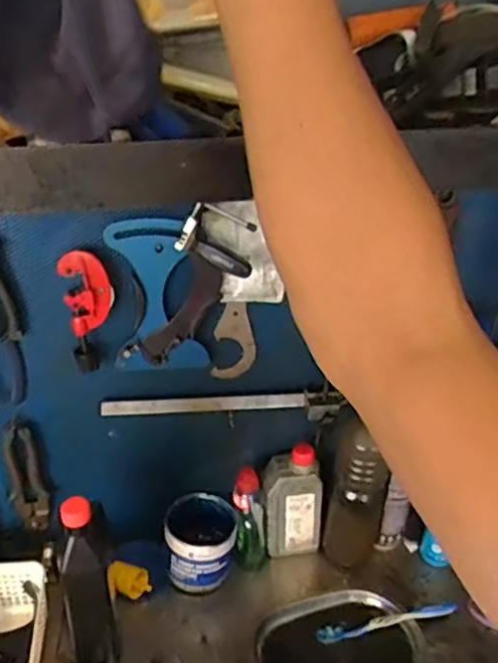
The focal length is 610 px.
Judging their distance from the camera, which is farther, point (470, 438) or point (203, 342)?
point (203, 342)

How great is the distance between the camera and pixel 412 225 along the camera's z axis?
0.301 m

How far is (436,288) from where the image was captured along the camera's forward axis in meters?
0.305

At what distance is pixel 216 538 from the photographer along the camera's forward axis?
35.35 inches

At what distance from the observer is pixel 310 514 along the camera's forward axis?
0.874 m

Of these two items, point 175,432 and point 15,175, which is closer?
point 15,175

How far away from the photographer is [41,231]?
2.272 ft

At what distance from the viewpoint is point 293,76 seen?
0.312m

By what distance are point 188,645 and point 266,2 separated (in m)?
0.746

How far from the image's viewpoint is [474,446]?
253mm

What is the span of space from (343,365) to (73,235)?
467 millimetres

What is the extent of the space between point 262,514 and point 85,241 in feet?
1.518

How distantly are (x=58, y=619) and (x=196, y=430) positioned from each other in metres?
0.308

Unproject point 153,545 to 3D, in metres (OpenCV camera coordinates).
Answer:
(-0.139, 0.311, 0.866)

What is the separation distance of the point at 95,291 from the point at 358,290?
1.512ft

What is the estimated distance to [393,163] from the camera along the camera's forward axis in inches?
12.03

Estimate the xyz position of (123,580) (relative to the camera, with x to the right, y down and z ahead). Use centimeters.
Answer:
(-17.3, 34.5, 81.9)

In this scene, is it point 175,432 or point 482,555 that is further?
point 175,432

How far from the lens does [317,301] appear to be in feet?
1.068

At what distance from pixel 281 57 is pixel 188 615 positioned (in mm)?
741

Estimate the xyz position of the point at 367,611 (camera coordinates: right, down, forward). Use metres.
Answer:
(0.164, 0.389, 0.835)

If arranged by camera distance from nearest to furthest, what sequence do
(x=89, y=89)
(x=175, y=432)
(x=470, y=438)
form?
(x=470, y=438), (x=89, y=89), (x=175, y=432)

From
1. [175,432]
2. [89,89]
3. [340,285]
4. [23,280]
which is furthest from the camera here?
[175,432]
